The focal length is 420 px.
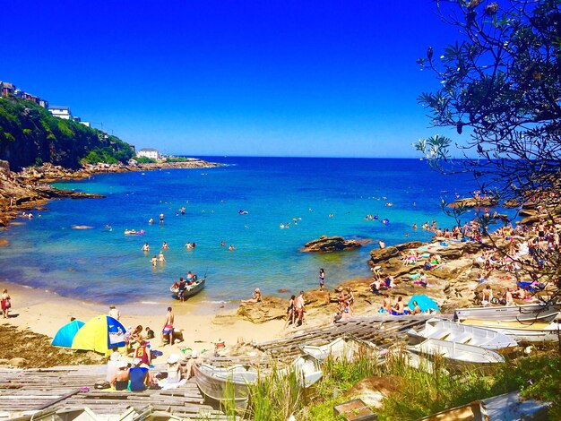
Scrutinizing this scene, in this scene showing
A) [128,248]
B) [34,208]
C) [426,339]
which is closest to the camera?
[426,339]

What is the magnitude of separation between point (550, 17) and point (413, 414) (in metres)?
4.88

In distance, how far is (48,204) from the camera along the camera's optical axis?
53219mm

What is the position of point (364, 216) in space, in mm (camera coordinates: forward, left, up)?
(50750, -10217, -710)

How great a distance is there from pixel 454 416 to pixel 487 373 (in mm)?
3718

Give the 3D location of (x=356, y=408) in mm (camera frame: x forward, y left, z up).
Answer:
(5301, -964, -2528)

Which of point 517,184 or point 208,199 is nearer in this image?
point 517,184

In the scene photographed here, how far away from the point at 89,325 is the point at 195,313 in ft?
18.9

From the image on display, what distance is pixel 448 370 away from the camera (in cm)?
768

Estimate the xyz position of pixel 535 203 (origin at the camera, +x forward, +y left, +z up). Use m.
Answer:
(4.61, -2.83, 0.07)

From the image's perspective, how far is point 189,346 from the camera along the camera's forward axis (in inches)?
584

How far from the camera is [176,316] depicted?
18.5 metres

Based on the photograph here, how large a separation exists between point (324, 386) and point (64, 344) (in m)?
10.4

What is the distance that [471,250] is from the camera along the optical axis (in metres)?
25.8

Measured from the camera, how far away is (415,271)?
2372cm

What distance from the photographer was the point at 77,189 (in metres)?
70.9

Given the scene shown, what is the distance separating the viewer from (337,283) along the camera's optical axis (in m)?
23.6

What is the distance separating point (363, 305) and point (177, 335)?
8.34 metres

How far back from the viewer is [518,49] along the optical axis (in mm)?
4402

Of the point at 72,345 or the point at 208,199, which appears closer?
the point at 72,345

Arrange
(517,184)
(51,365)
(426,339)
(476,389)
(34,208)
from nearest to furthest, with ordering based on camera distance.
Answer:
(517,184), (476,389), (426,339), (51,365), (34,208)

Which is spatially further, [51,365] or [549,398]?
[51,365]

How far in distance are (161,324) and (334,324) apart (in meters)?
7.84
